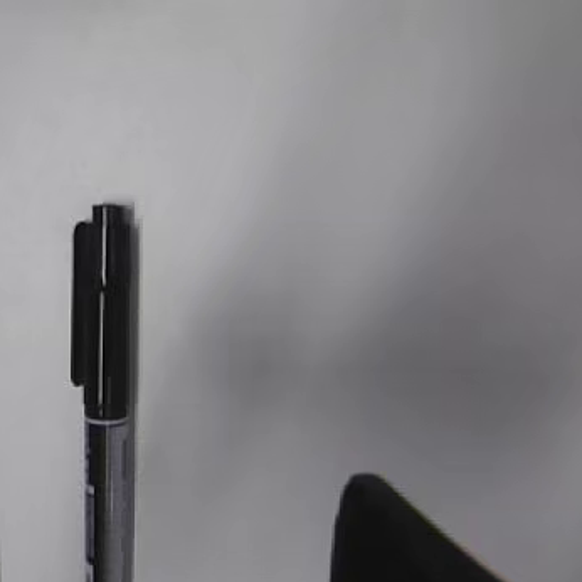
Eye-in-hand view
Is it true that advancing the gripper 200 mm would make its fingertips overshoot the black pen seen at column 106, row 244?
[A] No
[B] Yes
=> B
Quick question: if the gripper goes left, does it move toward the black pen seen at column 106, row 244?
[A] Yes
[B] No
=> A
